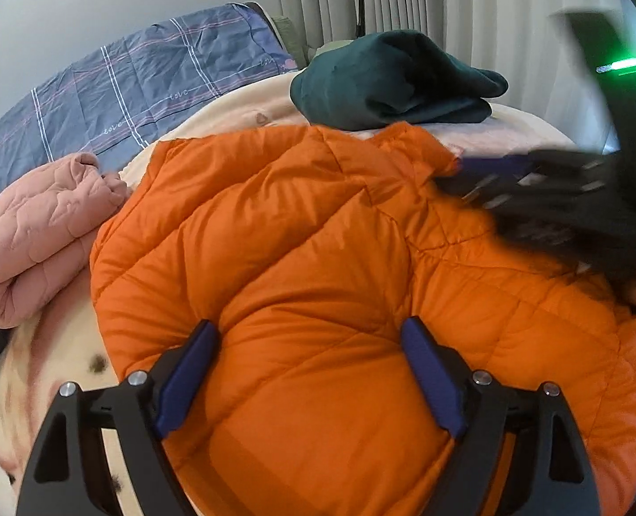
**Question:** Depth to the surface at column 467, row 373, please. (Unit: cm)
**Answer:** ~7.4 centimeters

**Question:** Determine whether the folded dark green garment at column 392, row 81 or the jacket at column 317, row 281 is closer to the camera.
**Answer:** the jacket

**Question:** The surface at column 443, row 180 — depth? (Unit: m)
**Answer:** ~0.148 meters

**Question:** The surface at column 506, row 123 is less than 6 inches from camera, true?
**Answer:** no

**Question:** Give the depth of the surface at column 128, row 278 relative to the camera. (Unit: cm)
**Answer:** ~10.8 centimeters

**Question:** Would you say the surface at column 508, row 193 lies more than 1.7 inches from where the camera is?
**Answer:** yes

